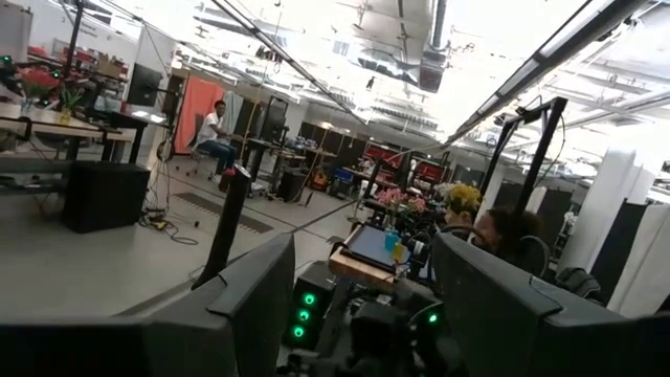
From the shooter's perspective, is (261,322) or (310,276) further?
(310,276)

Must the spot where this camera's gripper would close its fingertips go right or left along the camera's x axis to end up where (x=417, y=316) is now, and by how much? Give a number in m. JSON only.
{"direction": "right", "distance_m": 0.080}

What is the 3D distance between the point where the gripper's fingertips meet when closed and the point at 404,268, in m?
1.660

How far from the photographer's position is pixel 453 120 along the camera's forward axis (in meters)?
5.478

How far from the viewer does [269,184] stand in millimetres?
6016

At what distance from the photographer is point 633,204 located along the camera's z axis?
3361 millimetres

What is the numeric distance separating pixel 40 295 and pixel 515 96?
3.824m

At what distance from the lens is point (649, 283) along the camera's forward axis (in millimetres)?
2619

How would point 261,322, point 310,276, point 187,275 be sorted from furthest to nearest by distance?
1. point 187,275
2. point 310,276
3. point 261,322

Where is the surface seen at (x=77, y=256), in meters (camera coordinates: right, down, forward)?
(-1.904, 0.476, 2.462)

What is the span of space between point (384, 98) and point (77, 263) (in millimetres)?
4633

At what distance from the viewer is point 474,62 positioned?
396.6cm

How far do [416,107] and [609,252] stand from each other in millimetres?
3294

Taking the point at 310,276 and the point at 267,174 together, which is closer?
the point at 310,276

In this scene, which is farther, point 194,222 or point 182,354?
point 194,222

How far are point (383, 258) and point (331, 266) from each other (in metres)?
0.340

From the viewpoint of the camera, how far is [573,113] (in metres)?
4.472

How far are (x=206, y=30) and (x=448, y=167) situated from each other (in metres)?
4.483

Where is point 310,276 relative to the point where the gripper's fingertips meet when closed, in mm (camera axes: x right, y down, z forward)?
(-183, 534, 2079)

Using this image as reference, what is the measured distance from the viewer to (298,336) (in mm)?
2172

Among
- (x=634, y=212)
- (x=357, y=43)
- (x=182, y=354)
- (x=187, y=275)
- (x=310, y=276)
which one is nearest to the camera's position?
(x=182, y=354)

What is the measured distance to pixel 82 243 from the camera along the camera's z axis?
2.639 m

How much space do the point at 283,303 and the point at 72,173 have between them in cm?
345.8

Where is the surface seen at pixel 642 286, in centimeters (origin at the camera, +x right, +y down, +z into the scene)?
(241.9, 75.4, 265.8)

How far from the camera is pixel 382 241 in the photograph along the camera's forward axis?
2143mm

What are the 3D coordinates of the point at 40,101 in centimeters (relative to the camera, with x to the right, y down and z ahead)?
(-240.0, -72.9, 270.9)

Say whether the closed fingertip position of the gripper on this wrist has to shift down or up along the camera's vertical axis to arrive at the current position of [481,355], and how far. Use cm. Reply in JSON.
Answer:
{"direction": "down", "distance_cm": 1.9}
